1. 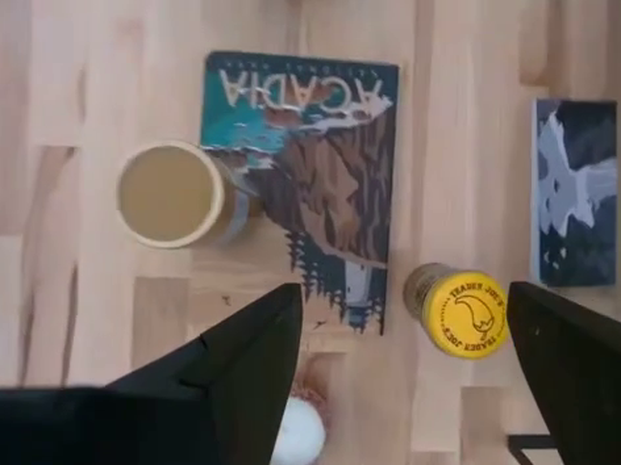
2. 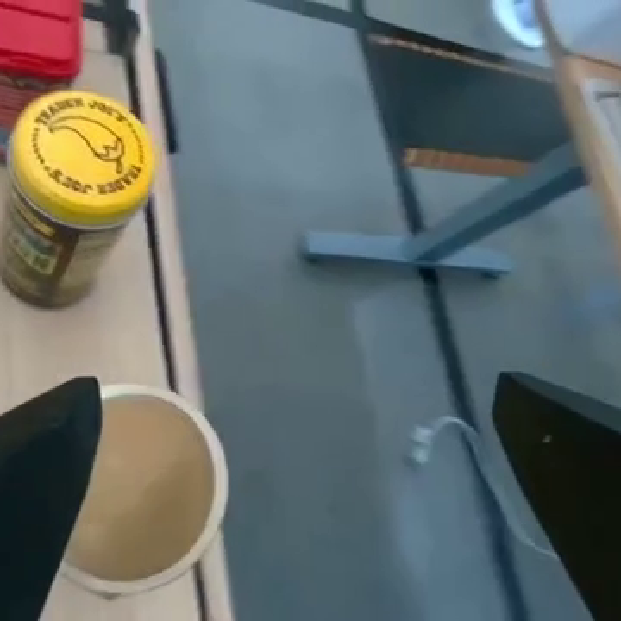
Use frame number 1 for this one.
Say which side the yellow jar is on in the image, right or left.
right
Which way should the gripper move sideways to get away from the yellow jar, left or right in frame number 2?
right
